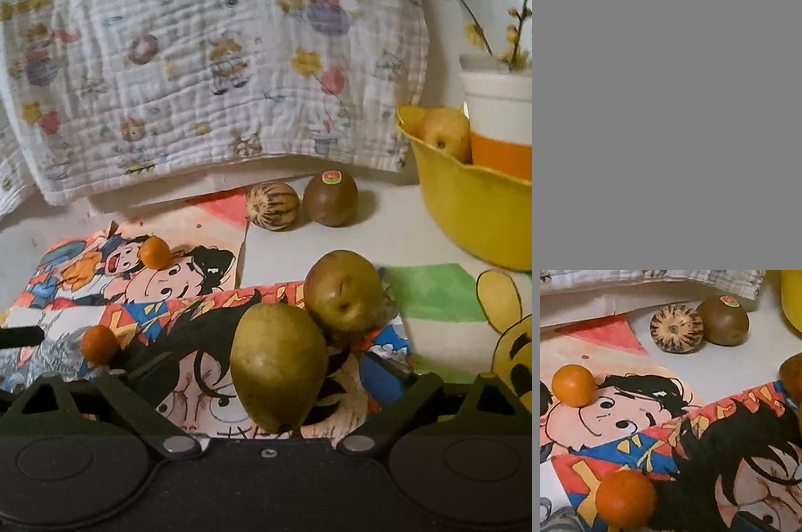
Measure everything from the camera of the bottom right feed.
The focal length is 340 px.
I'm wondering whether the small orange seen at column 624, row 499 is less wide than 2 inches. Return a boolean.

true

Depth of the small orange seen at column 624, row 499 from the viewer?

6.8 inches

